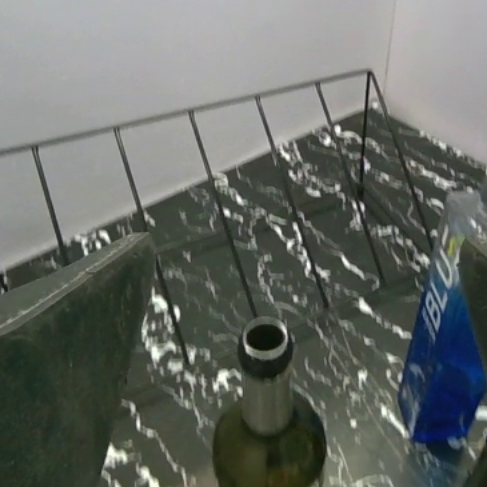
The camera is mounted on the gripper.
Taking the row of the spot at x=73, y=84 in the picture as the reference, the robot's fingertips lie below it.
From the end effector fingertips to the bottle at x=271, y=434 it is 20.1 centimetres.
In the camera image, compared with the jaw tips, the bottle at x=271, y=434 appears lower.
